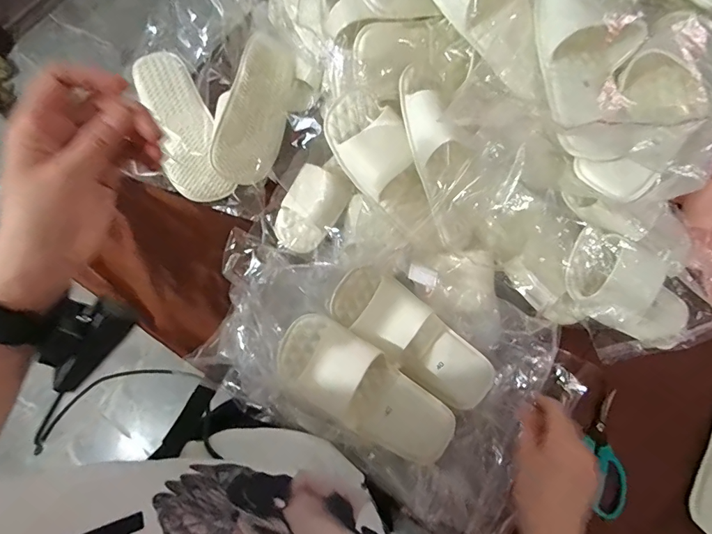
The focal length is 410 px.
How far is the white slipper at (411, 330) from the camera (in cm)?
52.5
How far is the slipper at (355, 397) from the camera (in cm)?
49.4
